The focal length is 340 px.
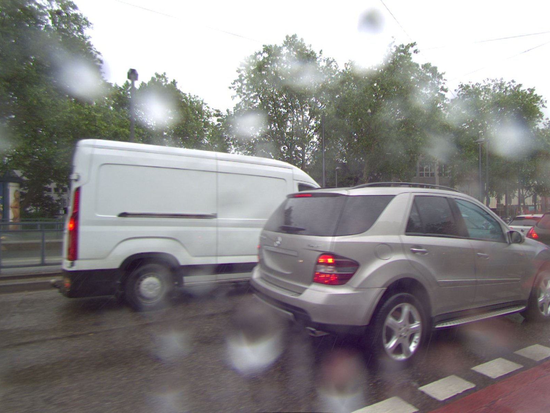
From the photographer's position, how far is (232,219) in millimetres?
5758

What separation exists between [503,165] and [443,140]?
29.5 ft

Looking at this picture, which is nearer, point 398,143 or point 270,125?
point 270,125

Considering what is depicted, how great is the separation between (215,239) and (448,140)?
4942 cm

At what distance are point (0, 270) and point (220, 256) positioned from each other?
490cm

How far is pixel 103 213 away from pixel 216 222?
1.61 m

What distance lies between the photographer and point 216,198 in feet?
18.5

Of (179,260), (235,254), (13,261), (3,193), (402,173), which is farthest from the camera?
(402,173)

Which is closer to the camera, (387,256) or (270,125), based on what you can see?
(387,256)

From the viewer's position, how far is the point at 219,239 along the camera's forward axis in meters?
5.64

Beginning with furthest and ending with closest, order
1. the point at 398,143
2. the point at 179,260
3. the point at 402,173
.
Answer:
the point at 402,173 > the point at 398,143 > the point at 179,260

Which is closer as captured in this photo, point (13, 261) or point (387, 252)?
point (387, 252)

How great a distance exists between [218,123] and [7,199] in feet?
92.0

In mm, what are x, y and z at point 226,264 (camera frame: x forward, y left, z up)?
(5692, 801, -928)

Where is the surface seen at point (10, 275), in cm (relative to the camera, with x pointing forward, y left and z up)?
(703, 522, -131)

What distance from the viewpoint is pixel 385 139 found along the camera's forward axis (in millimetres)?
34605

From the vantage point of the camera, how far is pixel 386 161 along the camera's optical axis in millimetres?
37328

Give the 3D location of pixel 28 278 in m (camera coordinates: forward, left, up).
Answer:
(7.07, 4.90, -1.38)

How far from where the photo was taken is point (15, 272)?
23.8ft

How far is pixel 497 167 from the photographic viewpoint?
46.3 m

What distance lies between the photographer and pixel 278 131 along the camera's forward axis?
19.7 feet

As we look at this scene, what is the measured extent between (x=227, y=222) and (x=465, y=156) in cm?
5057

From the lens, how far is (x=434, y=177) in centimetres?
6197
